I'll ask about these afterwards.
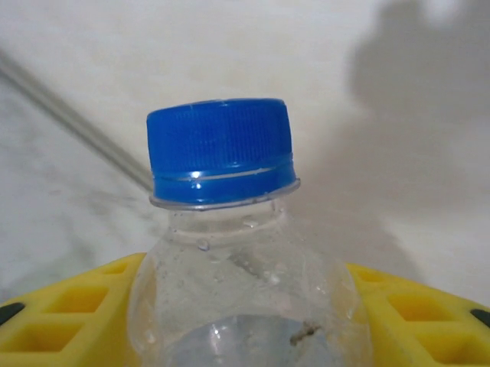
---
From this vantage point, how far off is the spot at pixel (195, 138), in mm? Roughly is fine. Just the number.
77
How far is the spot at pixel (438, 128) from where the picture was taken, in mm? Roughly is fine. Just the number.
329
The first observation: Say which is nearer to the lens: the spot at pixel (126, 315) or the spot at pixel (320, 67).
spot at pixel (126, 315)
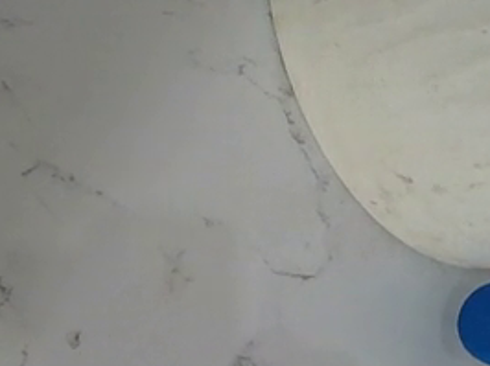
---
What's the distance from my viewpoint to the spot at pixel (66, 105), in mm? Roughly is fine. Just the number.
198
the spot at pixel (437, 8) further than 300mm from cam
Nope.
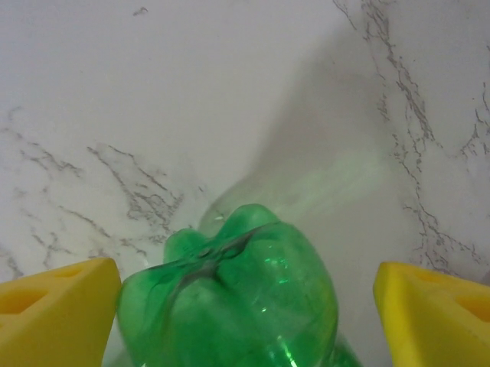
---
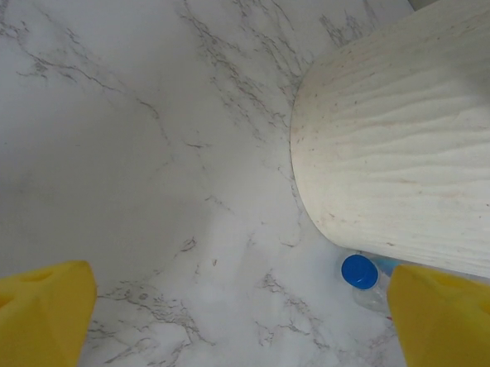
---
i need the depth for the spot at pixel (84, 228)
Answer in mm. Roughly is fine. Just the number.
183
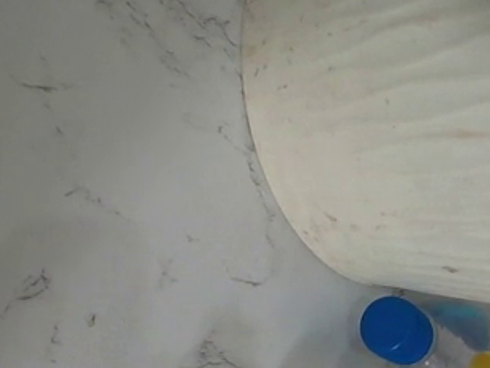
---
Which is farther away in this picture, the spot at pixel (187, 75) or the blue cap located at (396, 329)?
blue cap located at (396, 329)
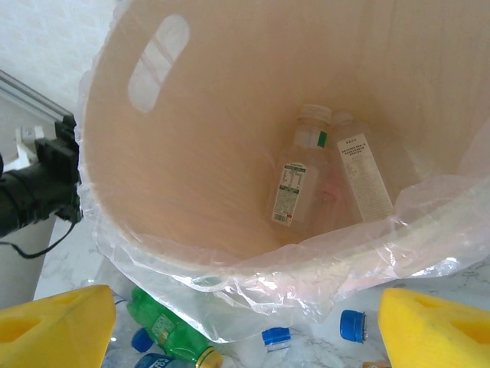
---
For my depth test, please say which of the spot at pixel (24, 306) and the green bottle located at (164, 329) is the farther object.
green bottle located at (164, 329)
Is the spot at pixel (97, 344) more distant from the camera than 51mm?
Yep.
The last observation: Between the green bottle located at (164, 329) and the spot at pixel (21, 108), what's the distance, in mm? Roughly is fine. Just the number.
670
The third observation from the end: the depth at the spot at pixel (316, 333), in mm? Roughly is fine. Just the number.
319
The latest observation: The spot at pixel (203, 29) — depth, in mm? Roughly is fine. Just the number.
266
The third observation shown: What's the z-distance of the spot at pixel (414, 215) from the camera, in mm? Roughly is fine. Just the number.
146
